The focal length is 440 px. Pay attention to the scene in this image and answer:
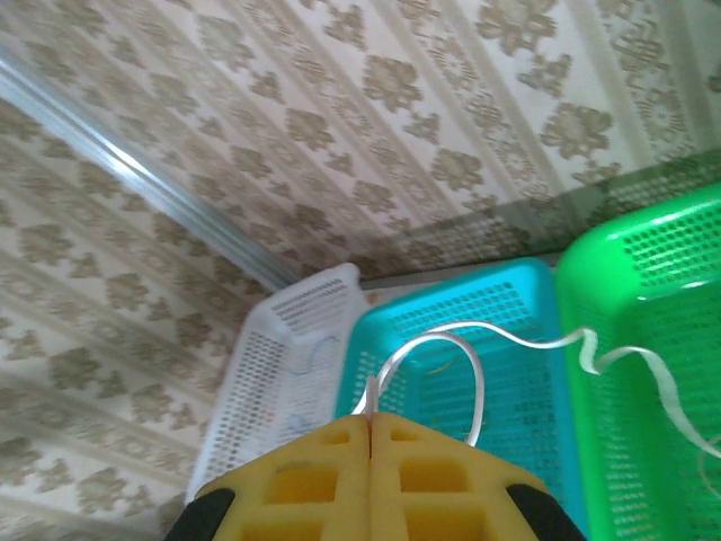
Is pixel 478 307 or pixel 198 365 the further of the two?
pixel 198 365

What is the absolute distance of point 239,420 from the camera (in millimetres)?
696

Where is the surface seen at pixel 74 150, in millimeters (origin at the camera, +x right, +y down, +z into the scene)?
(-468, -194, 705)

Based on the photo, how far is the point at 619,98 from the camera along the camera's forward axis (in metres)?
0.397

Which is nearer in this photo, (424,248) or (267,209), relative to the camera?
(424,248)

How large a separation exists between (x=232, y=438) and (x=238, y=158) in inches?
16.93

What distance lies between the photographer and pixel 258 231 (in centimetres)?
83.6

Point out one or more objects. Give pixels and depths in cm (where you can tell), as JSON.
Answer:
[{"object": "green basket", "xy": [653, 282], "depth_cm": 44.0}, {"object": "pale cream cable", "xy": [478, 372]}]

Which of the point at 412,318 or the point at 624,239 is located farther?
the point at 412,318

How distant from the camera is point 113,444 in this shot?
695mm

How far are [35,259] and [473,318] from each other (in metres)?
0.641

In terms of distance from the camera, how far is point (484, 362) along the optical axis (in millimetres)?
537

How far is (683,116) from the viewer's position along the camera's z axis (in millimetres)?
390

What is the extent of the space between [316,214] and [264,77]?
251mm

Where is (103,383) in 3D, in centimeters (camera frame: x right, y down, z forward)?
(-41.6, 18.1, 69.6)

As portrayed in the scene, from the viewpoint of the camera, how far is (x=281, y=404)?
74.8 cm

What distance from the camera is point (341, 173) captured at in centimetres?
61.6

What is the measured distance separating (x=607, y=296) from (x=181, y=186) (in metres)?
0.691
